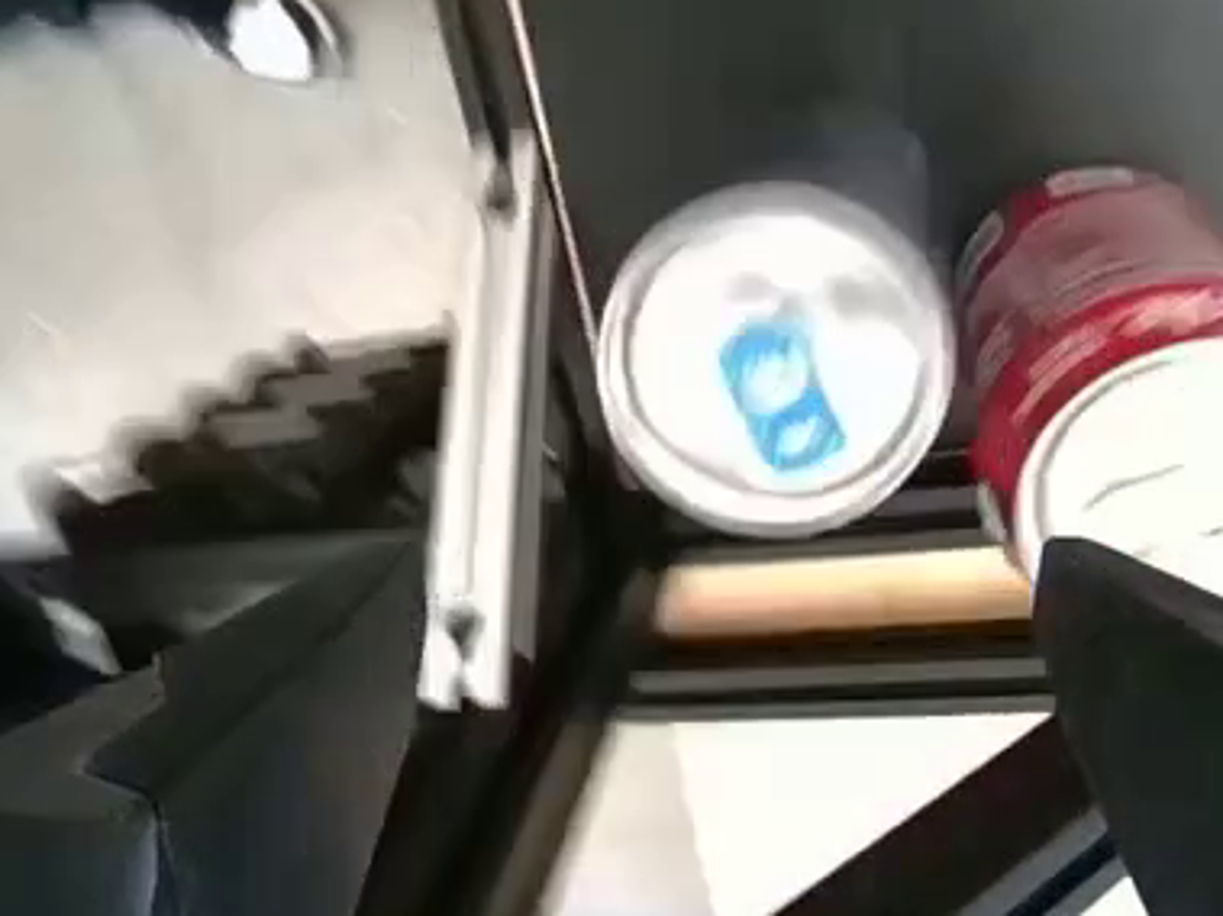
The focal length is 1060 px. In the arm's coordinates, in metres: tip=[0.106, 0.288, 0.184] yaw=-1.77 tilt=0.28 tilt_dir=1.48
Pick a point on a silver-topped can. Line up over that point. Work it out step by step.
Silver-topped can: pixel (779, 349)
Where the gripper would land: (821, 342)
Error right in the image ≈ -0.007 m
Error up in the image ≈ -0.002 m
Image right, in the arm's axes = (cos(yaw), sin(yaw)) = (cos(-1.77), sin(-1.77)) = (-0.198, -0.980)
Image up, in the arm's axes = (-sin(yaw), cos(yaw)) = (0.980, -0.198)
Move = error right · image right + error up · image up = -0.007 · (-0.198, -0.980) + (-0.002) · (0.980, -0.198) = (-0.001, 0.007) m
Target = tip + move = (0.106, 0.288) + (-0.001, 0.007) = (0.105, 0.295) m
Length of the move = √((-0.001)² + 0.007²) = 0.007 m
Already lined up (within 0.02 m)? 0.007 < 0.02, so yes
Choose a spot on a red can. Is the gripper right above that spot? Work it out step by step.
Red can: pixel (1185, 401)
Where the gripper would land: (821, 342)
Error right in the image ≈ 0.056 m
Error up in the image ≈ -0.001 m
Image right, in the arm's axes = (cos(yaw), sin(yaw)) = (cos(-1.77), sin(-1.77)) = (-0.198, -0.980)
Image up, in the arm's axes = (-sin(yaw), cos(yaw)) = (0.980, -0.198)
Move = error right · image right + error up · image up = 0.056 · (-0.198, -0.980) + (-0.001) · (0.980, -0.198) = (-0.012, -0.055) m
Target = tip + move = (0.106, 0.288) + (-0.012, -0.055) = (0.094, 0.233) m
Length of the move = √((-0.012)² + (-0.055)²) = 0.056 m
Lined up (within 0.02 m)? 0.056 ≥ 0.02, so no
